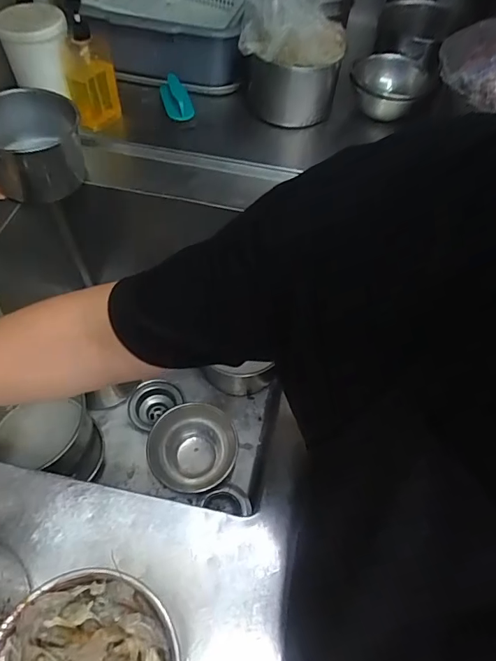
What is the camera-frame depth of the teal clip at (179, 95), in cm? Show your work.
Opposite edges: (169, 73), (188, 121)
Actual size across the line of sight ≈ 10.3 cm
Size in pixels = sqrt((188 - 169)^2 + (121 - 73)^2) = 52 px
Focal length ≈ 450 px
Depth = focal length * actual size / size in pixels = 450 * 10.3 / 52 = 89.1 cm
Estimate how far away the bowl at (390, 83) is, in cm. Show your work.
Opposite edges: (350, 80), (430, 80)
Actual size across the line of sight ≈ 16.5 cm
Size in pixels = 430 - 350 = 80 px
Depth = focal length * actual size / size in pixels = 450 * 16.5 / 80 = 92.8 cm
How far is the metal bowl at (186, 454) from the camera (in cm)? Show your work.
Opposite edges: (146, 448), (238, 448)
Actual size across the line of sight ≈ 18.0 cm
Size in pixels = 238 - 146 = 92 px
Depth = focal length * actual size / size in pixels = 450 * 18.0 / 92 = 88.0 cm
